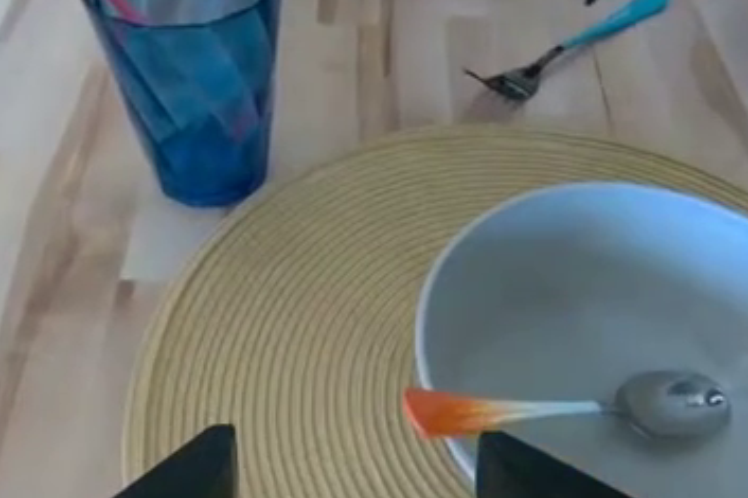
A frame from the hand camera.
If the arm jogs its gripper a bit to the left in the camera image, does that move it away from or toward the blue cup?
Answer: toward
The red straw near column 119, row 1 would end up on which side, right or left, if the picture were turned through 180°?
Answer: right
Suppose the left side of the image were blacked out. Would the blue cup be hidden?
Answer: yes
